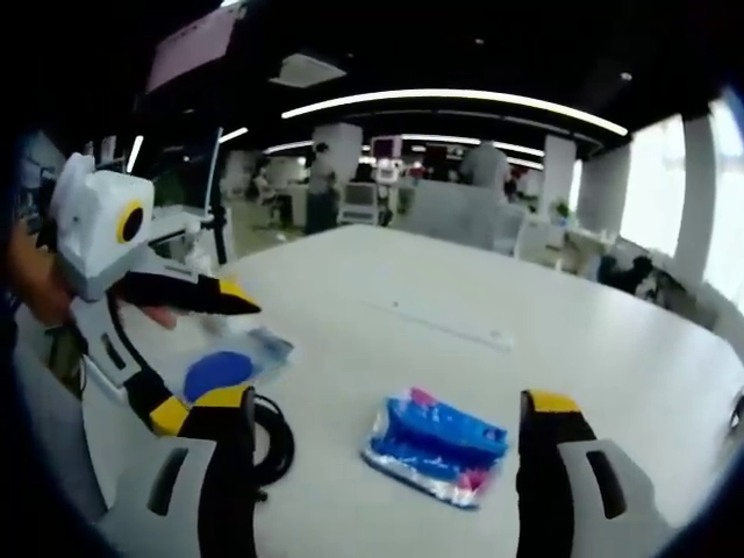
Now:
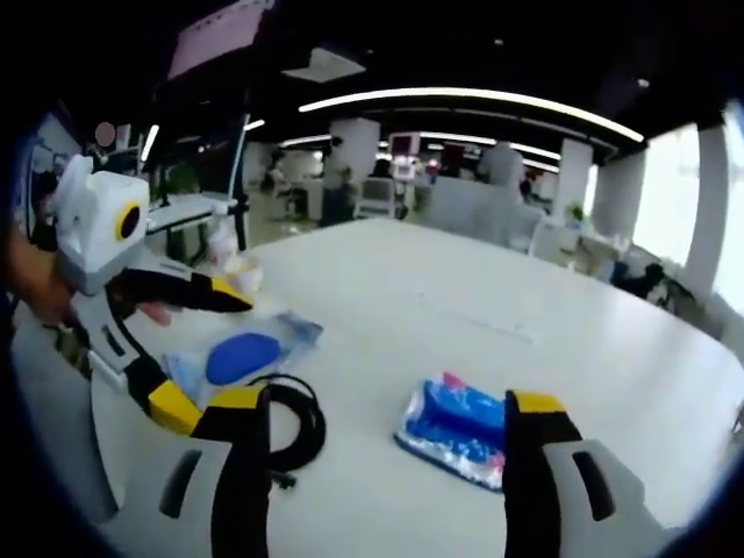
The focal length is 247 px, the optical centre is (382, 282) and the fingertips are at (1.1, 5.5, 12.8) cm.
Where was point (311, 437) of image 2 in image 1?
[280, 455]
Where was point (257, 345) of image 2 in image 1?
[231, 363]
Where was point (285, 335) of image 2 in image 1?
[257, 352]
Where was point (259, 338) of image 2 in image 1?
[233, 356]
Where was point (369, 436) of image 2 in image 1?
[336, 453]
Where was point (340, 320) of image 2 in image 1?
[312, 335]
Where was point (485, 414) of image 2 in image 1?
[454, 430]
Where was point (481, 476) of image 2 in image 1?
[447, 493]
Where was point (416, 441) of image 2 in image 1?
[382, 458]
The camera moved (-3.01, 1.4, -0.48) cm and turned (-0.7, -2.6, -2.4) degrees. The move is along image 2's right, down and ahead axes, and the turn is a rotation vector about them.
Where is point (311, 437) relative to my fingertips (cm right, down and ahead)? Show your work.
Match in image 1: (280, 455)
Lens distortion: too large to triangulate
Estimated depth ≈ 18.8 cm
Right of the camera ≈ -6.6 cm
Down from the camera ≈ 14.3 cm
Offset = (right, down, depth) - fingertips = (-6.6, 14.3, 18.8) - (1.1, 5.5, 12.8) = (-7.7, 8.8, 6.0) cm
If I closed now, would that point be between the fingertips? no
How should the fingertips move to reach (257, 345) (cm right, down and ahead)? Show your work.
Match in image 1: (231, 363)
Lens distortion: too large to triangulate
Estimated depth ≈ 28.9 cm
Right of the camera ≈ -16.6 cm
Down from the camera ≈ 8.4 cm
Offset = (right, down, depth) - fingertips = (-16.6, 8.4, 28.9) - (1.1, 5.5, 12.8) = (-17.7, 2.9, 16.1) cm
If I closed now, would that point be between the fingertips? no
